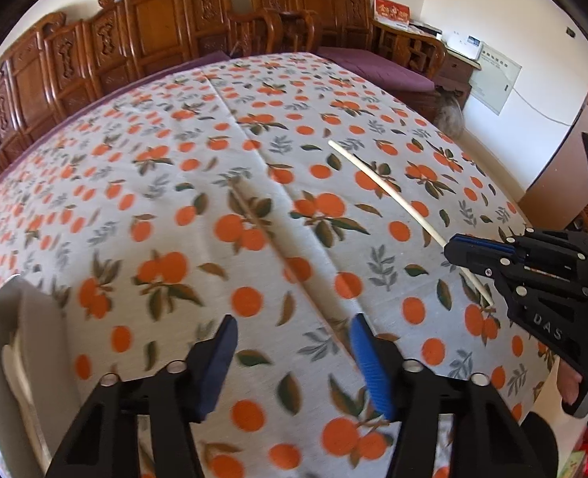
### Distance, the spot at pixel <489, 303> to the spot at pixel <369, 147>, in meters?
0.21 meters

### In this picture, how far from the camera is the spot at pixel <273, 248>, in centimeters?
18 centimeters

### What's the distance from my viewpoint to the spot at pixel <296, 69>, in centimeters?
42 centimeters

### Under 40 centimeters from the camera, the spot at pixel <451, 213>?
Yes

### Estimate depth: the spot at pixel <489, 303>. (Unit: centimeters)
16 centimeters

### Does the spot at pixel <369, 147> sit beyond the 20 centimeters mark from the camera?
Yes

